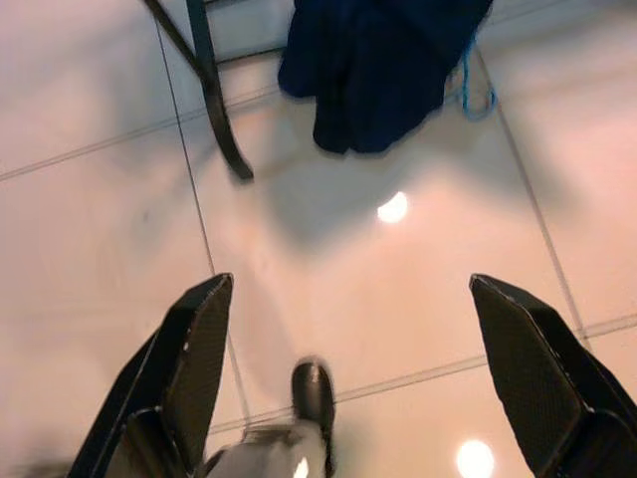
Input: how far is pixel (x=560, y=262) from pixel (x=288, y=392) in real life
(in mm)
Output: 462 millimetres
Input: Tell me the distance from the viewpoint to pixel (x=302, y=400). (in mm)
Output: 596 millimetres
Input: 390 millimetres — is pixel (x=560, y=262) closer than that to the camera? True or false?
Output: false
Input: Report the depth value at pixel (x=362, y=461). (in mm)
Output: 596 millimetres
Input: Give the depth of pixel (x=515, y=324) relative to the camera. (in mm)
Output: 89 millimetres
